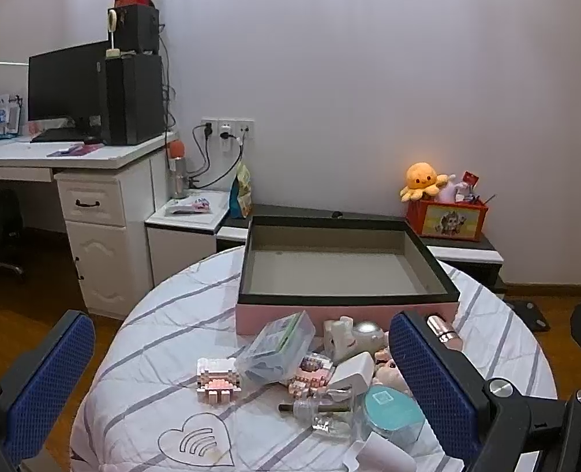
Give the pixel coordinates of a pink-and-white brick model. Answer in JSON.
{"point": [219, 378]}
